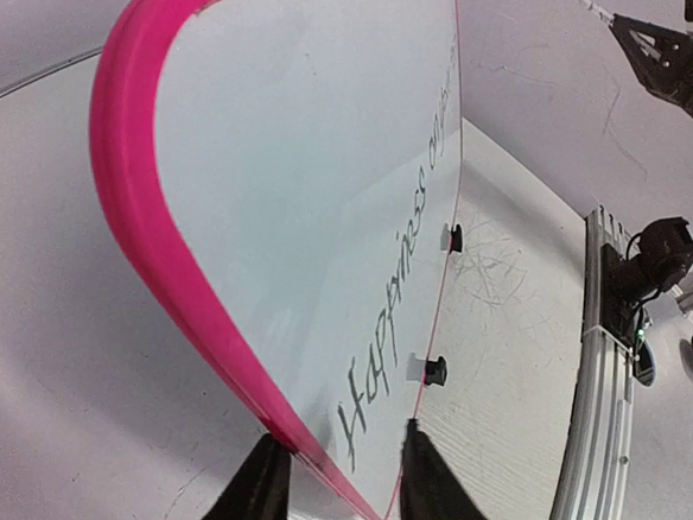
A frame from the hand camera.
<question>After going 4 centimeters forward, am I still short of the whiteboard at pixel column 299, row 202?</question>
<answer>No.</answer>
<question>left/right + up/down from the gripper's centerline to the whiteboard at pixel column 299, row 202
(Unit: centimeters) Round it. Reply in plain English.</question>
<answer>1 centimeter left and 6 centimeters up to line up with the whiteboard at pixel column 299, row 202.</answer>
